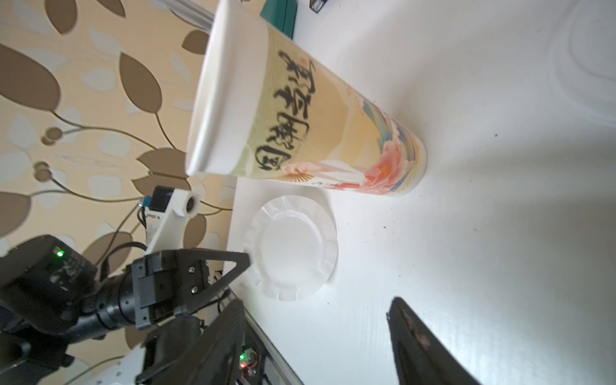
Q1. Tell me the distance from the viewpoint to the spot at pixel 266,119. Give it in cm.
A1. Estimated at 9.7 centimeters.

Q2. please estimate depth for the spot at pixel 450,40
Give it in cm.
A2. The depth is 18.3 centimeters.

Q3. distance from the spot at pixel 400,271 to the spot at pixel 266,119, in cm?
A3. 16.4 centimeters

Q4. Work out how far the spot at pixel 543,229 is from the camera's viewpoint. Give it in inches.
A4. The camera is 4.9 inches from the spot at pixel 543,229.

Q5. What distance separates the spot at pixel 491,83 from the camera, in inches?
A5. It's roughly 6.1 inches from the lens.

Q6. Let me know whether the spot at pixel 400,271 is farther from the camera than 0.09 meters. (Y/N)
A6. Y

